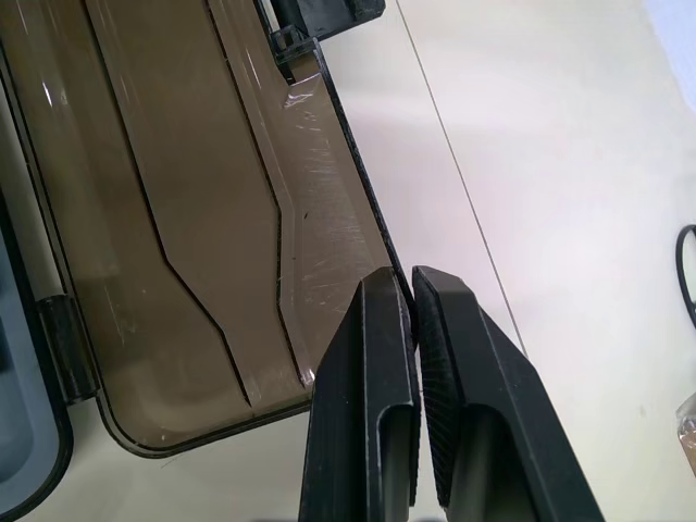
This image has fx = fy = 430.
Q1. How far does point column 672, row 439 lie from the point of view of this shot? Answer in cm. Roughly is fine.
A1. The camera is 28 centimeters from point column 672, row 439.

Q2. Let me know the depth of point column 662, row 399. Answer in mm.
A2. 288 millimeters, roughly.

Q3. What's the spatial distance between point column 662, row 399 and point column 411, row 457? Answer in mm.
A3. Approximately 316 millimeters.

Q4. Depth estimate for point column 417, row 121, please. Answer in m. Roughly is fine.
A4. About 0.24 meters.

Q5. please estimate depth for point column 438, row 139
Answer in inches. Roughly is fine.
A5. 10 inches.

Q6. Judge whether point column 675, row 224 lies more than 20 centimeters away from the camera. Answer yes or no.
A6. Yes

